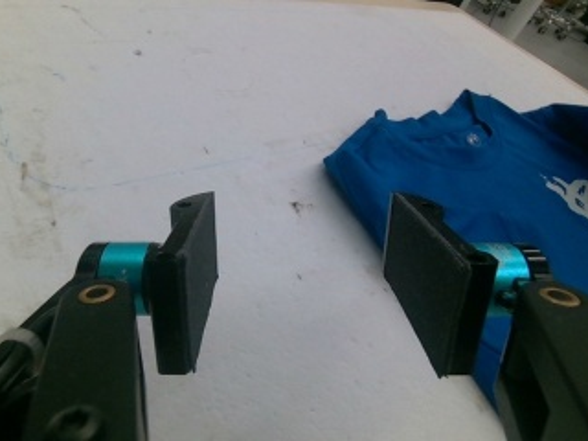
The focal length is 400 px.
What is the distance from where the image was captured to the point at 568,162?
350mm

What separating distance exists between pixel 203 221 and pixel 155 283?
2.4 centimetres

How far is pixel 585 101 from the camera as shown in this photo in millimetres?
494

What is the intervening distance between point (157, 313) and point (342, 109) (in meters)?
0.25

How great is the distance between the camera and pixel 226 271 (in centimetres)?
16.9

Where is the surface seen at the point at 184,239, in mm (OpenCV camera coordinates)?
(-23, 4, 81)

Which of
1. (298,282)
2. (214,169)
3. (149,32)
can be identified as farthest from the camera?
(149,32)

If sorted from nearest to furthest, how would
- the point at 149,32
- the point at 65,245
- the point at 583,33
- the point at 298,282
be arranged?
the point at 65,245
the point at 298,282
the point at 149,32
the point at 583,33

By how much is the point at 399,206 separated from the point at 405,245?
10 millimetres

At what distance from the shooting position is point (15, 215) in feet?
0.50

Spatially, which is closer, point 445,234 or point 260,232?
point 445,234

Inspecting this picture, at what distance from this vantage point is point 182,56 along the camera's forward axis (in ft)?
0.90

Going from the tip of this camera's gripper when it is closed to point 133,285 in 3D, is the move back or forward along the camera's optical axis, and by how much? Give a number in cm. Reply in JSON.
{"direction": "back", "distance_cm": 3.6}

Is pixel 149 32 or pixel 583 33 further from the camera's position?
pixel 583 33

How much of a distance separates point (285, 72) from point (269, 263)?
0.604ft

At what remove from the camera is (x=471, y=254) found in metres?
0.08

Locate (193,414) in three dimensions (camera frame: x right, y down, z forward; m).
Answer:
(-0.033, 0.063, 0.128)

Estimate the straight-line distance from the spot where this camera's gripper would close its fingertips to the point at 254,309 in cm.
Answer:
6.2

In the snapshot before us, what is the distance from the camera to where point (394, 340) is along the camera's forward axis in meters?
0.17

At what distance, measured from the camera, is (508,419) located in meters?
0.07

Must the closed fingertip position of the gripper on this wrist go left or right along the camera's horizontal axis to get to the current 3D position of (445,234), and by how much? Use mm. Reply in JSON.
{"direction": "right", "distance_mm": 30}

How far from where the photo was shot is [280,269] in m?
0.18

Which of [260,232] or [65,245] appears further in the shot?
[260,232]

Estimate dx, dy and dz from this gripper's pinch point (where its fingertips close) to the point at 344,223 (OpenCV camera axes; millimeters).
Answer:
(24, -1, 101)

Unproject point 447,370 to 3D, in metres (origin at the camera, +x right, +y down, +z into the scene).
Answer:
(0.031, 0.030, 0.082)

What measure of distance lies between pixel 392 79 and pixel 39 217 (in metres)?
0.31

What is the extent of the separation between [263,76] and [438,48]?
0.27 meters
